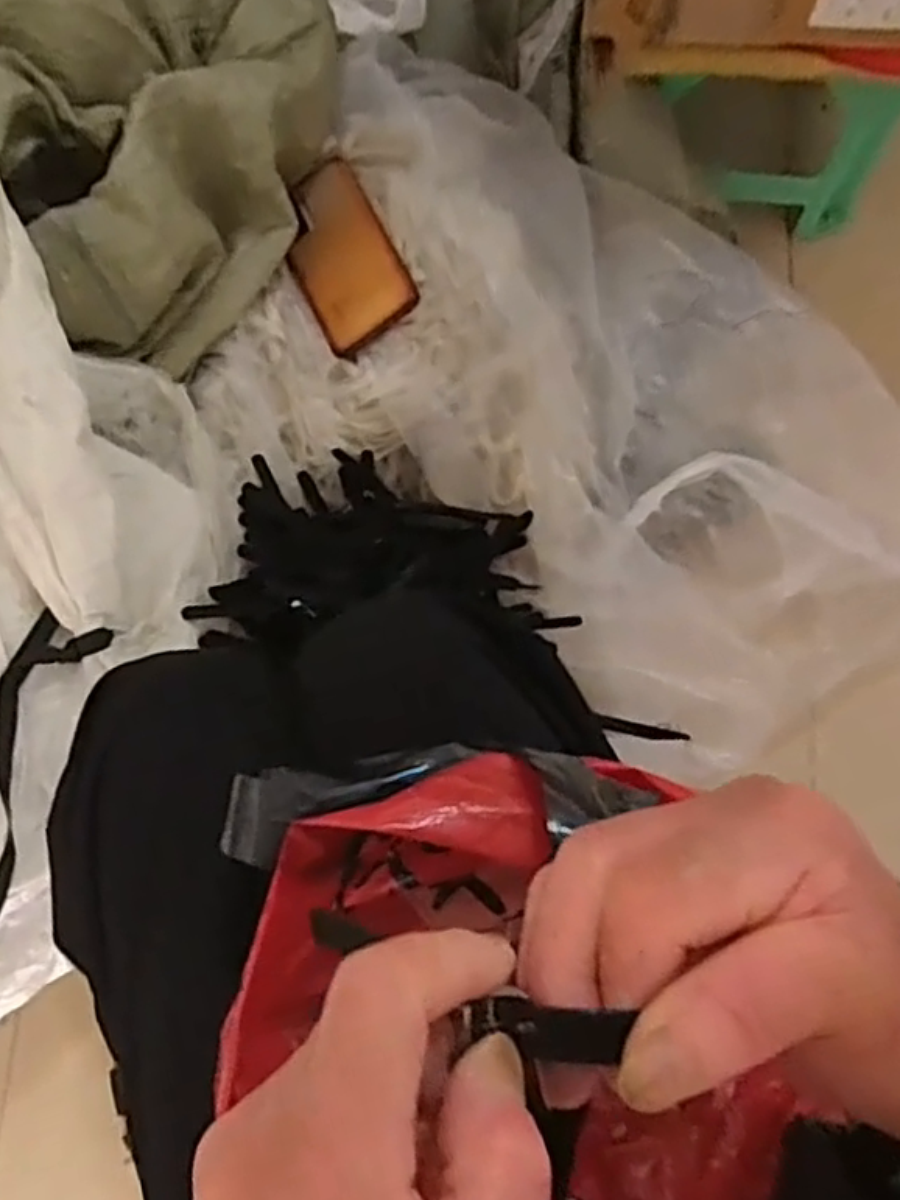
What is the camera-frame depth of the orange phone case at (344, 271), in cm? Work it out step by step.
Opposite edges: (301, 183), (384, 333)
True span across the line of sight ≈ 13.3 cm
Span in the image = √((384 - 301)² + (333 - 183)²) = 171 px
Focal length ≈ 940 px
Distance from the camera = focal length × true span / span in the image = 940 × 13.3 / 171 = 73.1 cm
